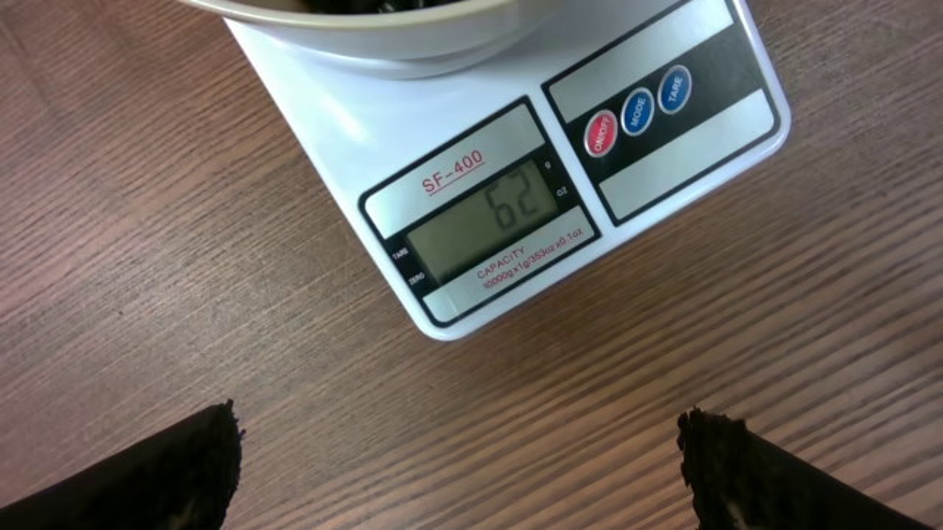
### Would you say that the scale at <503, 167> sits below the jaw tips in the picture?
No.

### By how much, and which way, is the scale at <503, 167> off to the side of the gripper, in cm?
About 1.1 centimeters right.

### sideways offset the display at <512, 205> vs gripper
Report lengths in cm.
1.4 centimeters right, roughly.

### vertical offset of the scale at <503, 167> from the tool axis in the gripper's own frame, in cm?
Move 3.1 centimeters up.

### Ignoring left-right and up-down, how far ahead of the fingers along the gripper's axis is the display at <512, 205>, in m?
0.086 meters in the pointing direction.

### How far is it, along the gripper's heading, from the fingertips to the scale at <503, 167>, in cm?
The scale at <503, 167> is 9.0 centimeters ahead.

